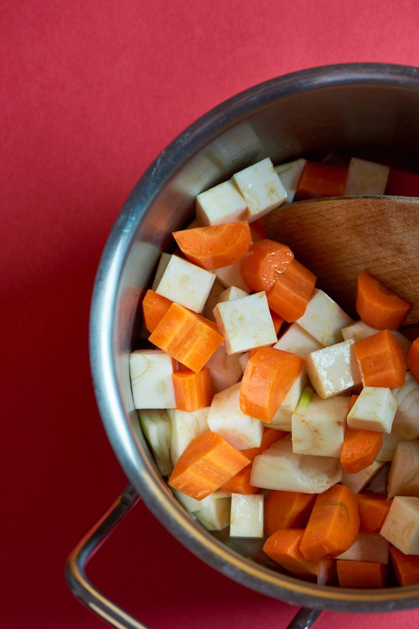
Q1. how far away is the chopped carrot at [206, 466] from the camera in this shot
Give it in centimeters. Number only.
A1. 32.5

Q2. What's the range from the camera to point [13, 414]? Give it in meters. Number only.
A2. 0.410

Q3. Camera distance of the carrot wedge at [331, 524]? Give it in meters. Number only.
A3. 0.326

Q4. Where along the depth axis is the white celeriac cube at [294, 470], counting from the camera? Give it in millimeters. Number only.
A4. 339

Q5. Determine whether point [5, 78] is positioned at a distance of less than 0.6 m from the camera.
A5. Yes

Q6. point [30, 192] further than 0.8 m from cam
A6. No

